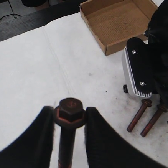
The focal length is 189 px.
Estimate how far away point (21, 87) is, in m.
0.429
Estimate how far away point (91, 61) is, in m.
0.442
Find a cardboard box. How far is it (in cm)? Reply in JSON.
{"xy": [116, 20], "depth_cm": 49.7}
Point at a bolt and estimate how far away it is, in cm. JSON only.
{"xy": [71, 107], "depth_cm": 10.5}
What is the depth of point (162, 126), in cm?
35.3
